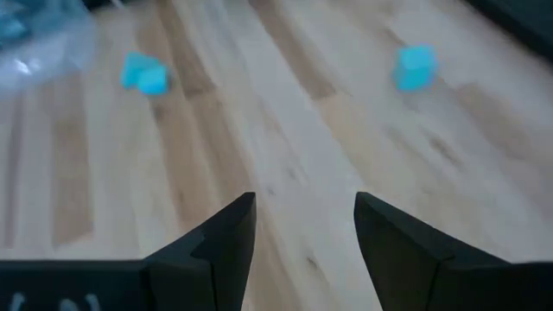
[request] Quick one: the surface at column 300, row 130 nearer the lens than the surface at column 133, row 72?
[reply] Yep
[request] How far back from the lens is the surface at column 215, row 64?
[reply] 0.365 m
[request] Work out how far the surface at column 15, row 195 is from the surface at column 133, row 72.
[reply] 0.197 m
